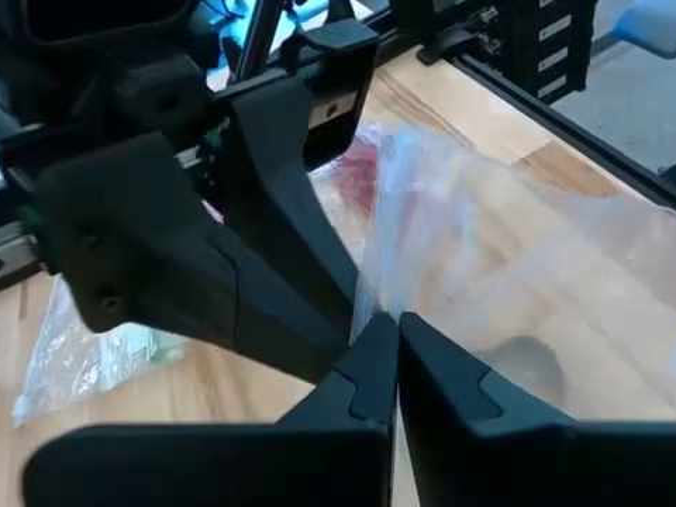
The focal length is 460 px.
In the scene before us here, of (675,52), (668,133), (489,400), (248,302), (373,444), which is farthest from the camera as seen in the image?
(668,133)

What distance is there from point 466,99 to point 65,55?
370 millimetres

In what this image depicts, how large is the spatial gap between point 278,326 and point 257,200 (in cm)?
4.3

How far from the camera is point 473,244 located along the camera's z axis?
32.0 cm

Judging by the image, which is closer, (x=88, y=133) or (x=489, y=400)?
(x=489, y=400)

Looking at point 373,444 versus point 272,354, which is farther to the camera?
point 272,354

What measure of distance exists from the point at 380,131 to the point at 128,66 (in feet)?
1.098

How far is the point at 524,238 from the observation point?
312 mm

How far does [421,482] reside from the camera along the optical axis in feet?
0.263

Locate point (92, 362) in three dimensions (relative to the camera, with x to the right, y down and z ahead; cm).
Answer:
(-19.9, 8.9, 37.6)

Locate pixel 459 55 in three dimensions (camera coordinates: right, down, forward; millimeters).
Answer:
(125, -203, 464)

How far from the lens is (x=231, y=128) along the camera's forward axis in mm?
131

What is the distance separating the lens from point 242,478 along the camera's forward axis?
0.113 feet

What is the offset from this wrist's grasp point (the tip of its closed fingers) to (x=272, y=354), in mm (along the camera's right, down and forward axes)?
(-31, 5, 3)

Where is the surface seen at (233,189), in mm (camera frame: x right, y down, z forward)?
(-32, -20, 143)

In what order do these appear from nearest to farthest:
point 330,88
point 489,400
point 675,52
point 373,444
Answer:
1. point 373,444
2. point 489,400
3. point 330,88
4. point 675,52

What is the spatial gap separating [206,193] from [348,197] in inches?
9.61

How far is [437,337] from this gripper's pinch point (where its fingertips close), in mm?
22

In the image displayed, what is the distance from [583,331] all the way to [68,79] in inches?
10.82

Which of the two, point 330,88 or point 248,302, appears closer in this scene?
point 248,302

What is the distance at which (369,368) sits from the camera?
0.074m

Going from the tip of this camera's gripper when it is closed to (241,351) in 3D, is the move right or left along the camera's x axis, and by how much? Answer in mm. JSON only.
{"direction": "left", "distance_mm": 39}

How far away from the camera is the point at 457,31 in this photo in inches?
18.82

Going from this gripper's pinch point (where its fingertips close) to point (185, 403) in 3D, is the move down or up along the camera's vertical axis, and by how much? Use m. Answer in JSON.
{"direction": "down", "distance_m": 0.087}

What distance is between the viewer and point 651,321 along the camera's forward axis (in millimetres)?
254

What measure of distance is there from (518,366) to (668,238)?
128mm

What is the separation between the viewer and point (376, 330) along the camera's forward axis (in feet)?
0.300
